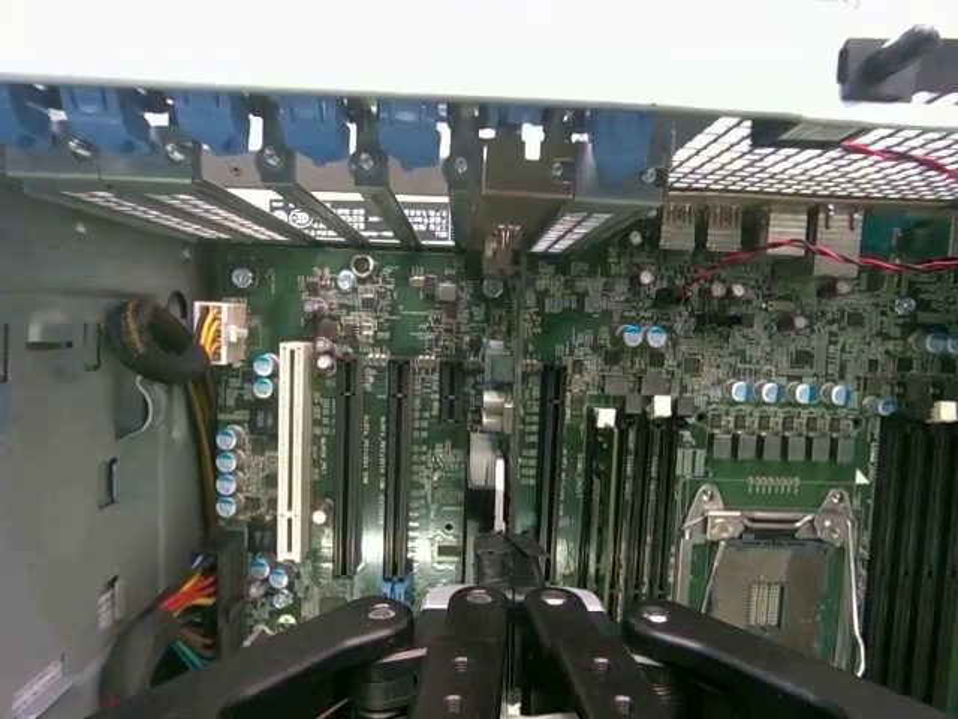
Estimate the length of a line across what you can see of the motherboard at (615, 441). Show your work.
True size ≈ 28.5 cm
Opposite edges: (219, 411), (904, 464)
Size in the image = √((904 − 219)² + (464 − 411)²) = 687 px
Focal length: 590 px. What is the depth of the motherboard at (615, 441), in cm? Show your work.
Depth = focal length × true size ÷ size in the image = 590 × 28.5 ÷ 687 = 24.5 cm
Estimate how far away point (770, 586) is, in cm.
24.7
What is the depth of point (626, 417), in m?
0.227
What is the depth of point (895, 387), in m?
0.244
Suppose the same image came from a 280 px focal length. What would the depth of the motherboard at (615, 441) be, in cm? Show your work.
Depth = focal length × true size ÷ size in the image = 280 × 28.5 ÷ 687 = 11.6 cm
